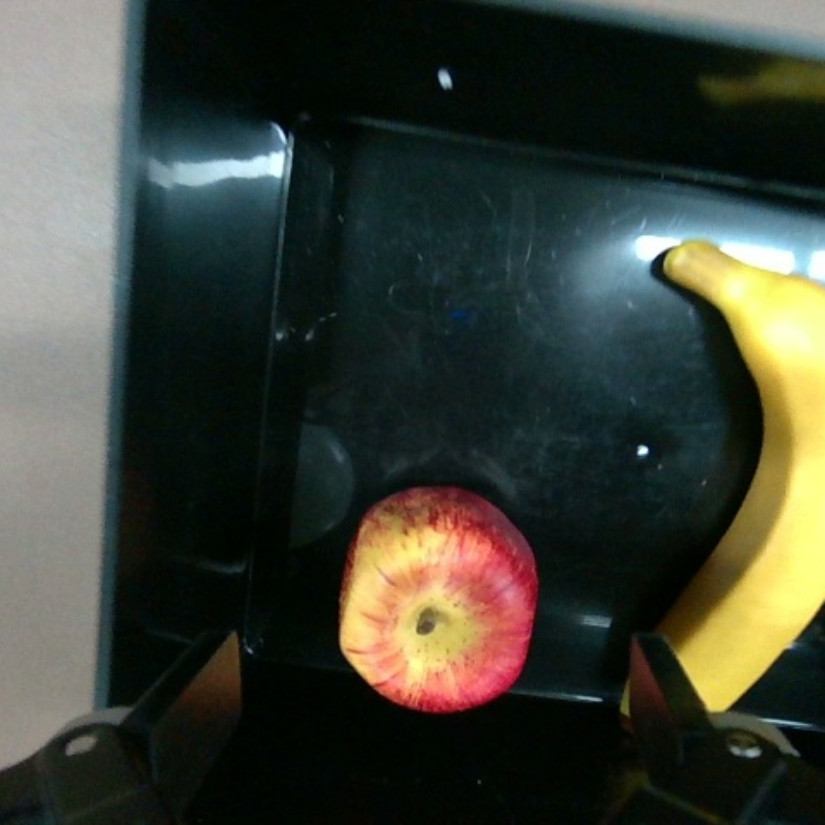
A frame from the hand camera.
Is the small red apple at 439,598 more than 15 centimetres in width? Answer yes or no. no
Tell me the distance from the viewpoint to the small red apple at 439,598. 205 millimetres
